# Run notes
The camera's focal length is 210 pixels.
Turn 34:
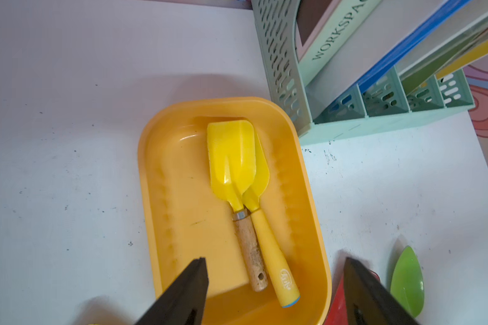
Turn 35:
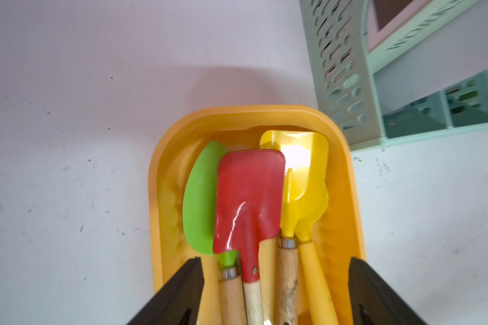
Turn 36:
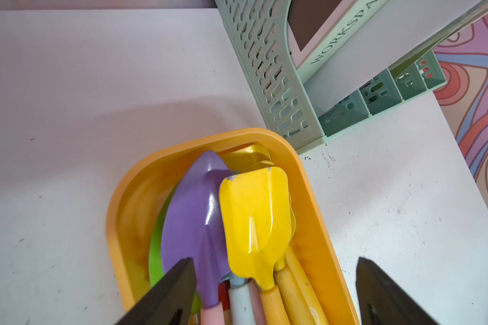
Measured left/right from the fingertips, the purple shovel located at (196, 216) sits 6.3 centimeters left.
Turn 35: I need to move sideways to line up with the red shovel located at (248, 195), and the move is 2.2 centimeters left.
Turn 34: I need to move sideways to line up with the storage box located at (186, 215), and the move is 10.2 centimeters left.
